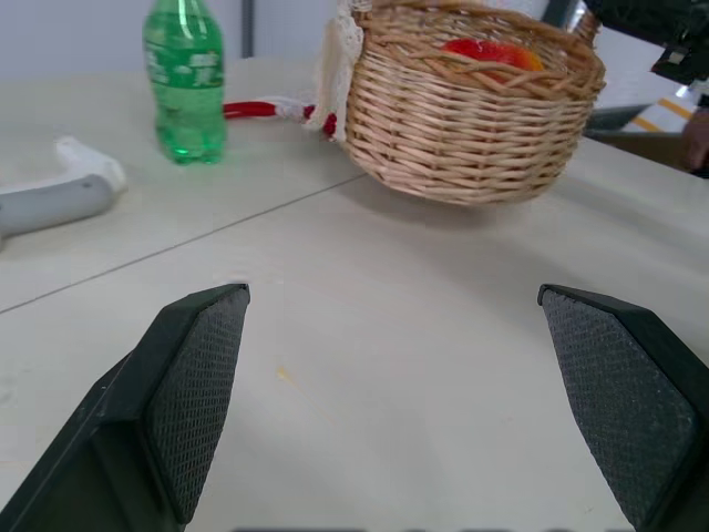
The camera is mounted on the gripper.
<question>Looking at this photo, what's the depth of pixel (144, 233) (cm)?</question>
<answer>29.6</answer>
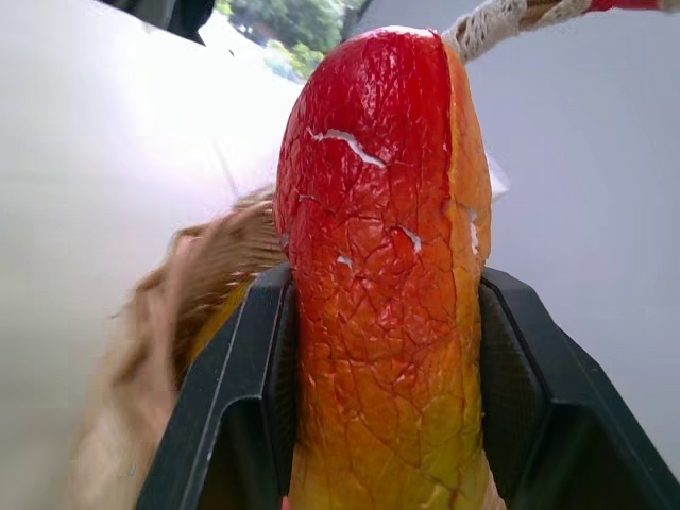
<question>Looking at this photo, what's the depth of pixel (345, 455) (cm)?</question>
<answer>6.9</answer>
